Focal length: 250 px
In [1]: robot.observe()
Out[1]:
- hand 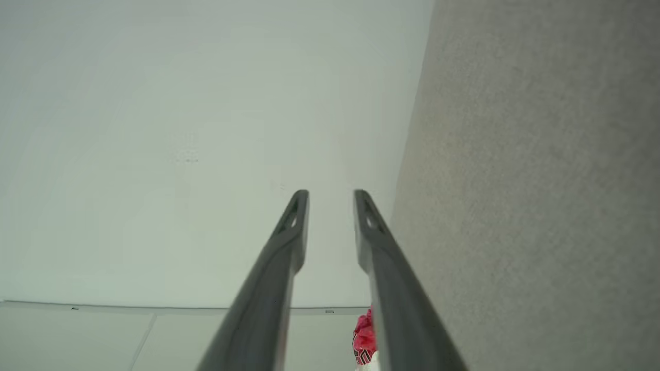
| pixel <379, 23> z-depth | 49.2 centimetres |
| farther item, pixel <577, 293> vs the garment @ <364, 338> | The garment @ <364, 338> |
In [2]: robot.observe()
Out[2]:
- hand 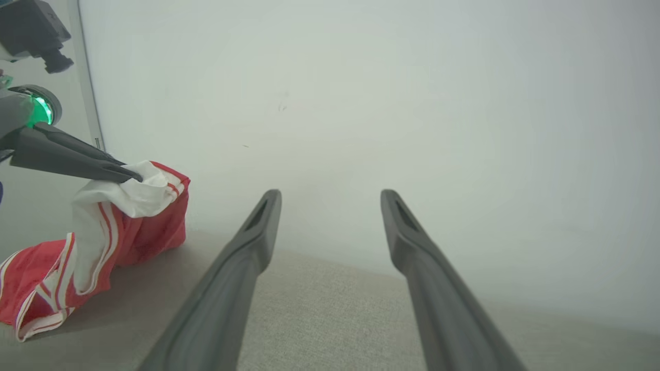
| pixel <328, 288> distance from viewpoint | 35.3 centimetres |
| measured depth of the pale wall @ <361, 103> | 49.0 centimetres |
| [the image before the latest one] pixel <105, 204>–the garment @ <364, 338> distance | 81.3 centimetres |
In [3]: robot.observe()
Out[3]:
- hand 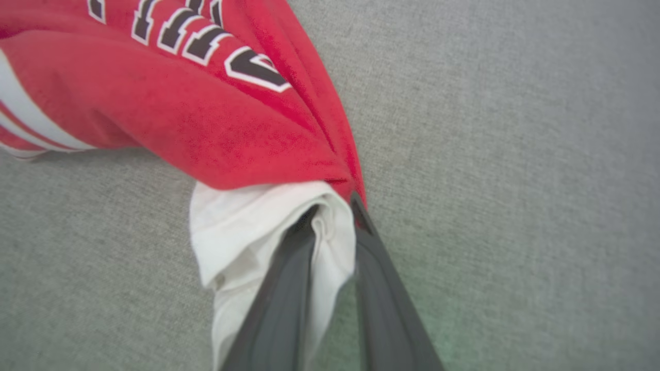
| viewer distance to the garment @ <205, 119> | 8.4 centimetres |
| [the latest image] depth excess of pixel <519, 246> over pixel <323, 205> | 2.4 centimetres |
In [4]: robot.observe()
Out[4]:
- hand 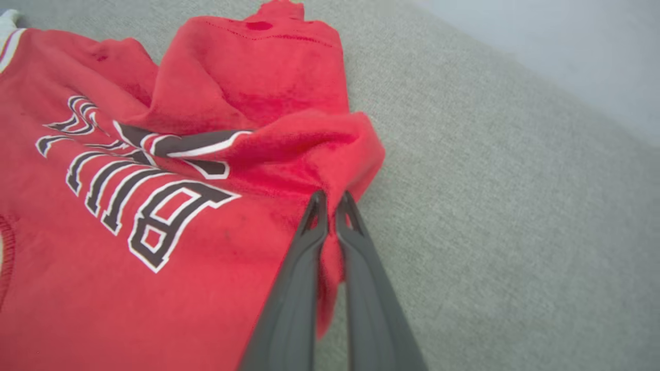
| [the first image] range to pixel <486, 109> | 18.1 centimetres |
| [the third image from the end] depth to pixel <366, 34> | 46.0 centimetres |
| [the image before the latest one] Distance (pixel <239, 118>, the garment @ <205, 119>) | 1.1 centimetres |
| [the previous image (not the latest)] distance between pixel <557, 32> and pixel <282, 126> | 20.4 centimetres |
